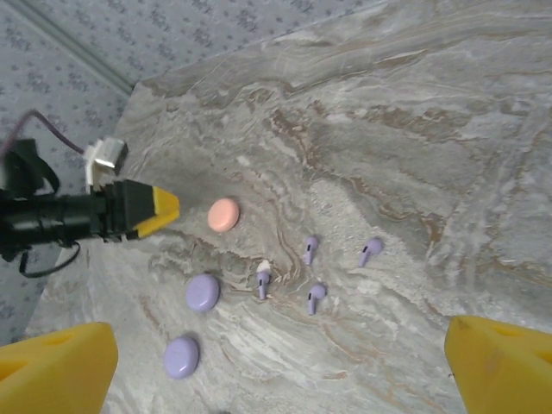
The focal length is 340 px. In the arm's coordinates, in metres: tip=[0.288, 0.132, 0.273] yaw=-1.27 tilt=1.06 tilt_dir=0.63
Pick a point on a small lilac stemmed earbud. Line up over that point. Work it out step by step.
Small lilac stemmed earbud: pixel (374, 246)
Going straight down, the gripper lands at: (433, 378)
Gap right in the image ≈ -0.027 m
Gap up in the image ≈ 0.123 m
Image right, in the arm's axes = (cos(yaw), sin(yaw)) = (cos(-1.27), sin(-1.27)) = (0.296, -0.955)
Image up, in the arm's axes = (-sin(yaw), cos(yaw)) = (0.955, 0.296)
Move = gap right × image right + gap up × image up = -0.027 × (0.296, -0.955) + 0.123 × (0.955, 0.296) = (0.109, 0.062) m
Goal = tip + move = (0.288, 0.132) + (0.109, 0.062) = (0.397, 0.194) m
Length of the move = √(0.109² + 0.062²) = 0.125 m
Lined up before the move (within 0.02 m)? 0.125 ≥ 0.02, so no
